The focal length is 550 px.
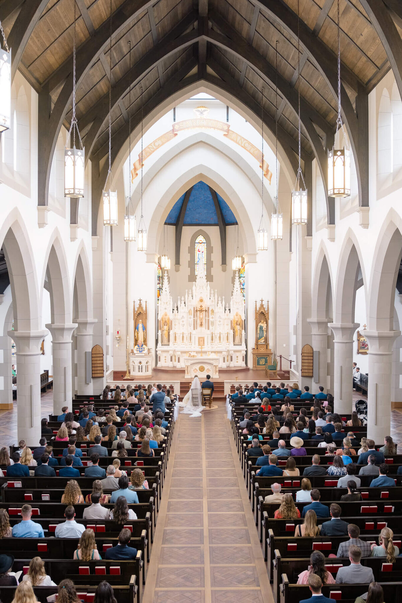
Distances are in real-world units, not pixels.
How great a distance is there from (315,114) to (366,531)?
12.0 m

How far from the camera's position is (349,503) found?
25.7 feet

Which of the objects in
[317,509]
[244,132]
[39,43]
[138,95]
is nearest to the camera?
[317,509]

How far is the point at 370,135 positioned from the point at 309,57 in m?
2.26

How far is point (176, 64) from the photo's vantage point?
18531 millimetres

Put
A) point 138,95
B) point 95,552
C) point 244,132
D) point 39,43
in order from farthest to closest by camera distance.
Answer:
point 244,132, point 138,95, point 39,43, point 95,552

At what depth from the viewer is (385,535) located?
19.7 ft

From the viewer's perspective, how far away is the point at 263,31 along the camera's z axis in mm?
14469

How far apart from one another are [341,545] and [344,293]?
10.8 metres

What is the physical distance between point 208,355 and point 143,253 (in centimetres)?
616

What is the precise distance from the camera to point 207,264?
35500 mm

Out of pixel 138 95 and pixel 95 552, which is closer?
pixel 95 552

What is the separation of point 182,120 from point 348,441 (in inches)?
790

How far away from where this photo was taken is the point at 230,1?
47.4 ft

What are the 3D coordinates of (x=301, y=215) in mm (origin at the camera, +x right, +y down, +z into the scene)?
(2385, -2028, 13070)

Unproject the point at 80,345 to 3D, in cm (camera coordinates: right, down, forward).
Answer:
(-423, 156, 1934)

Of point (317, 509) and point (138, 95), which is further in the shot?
point (138, 95)

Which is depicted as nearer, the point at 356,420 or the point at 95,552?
the point at 95,552

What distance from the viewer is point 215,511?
1009cm

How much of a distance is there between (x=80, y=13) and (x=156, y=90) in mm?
7291

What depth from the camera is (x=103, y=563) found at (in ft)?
19.8

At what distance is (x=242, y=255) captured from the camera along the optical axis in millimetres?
34312

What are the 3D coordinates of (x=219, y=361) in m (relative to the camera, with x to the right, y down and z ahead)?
(0.90, 2.89, 26.62)
